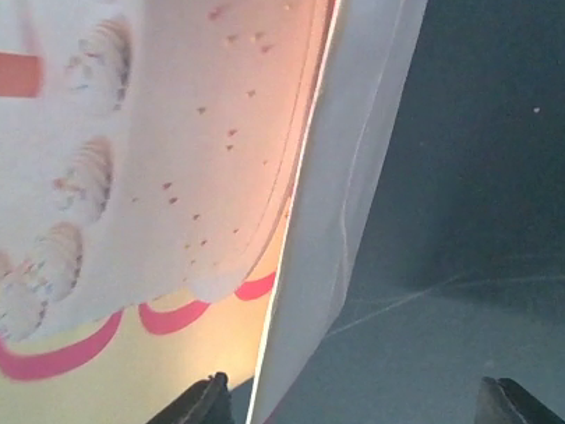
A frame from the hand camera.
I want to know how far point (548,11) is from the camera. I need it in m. 0.252 m.
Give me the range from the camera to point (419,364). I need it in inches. 10.2 in.
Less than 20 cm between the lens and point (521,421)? Yes.
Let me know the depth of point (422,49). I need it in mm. 303 mm.
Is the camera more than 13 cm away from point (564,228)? Yes.
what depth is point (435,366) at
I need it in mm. 253 mm.
